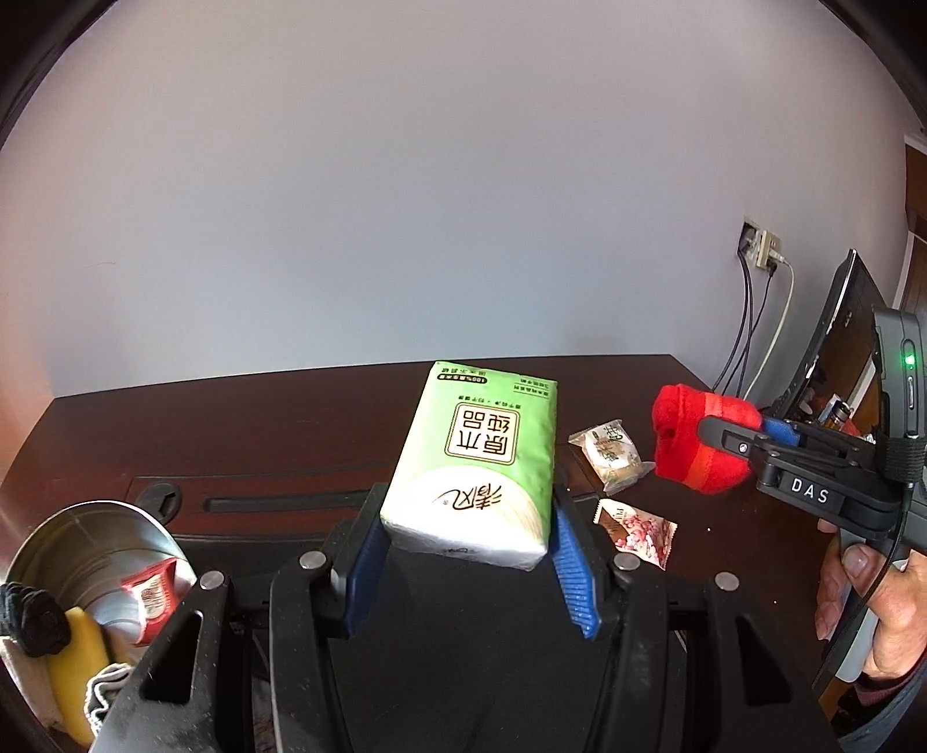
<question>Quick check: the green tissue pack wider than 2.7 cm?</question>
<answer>yes</answer>
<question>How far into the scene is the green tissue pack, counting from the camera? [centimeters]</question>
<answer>10.2</answer>
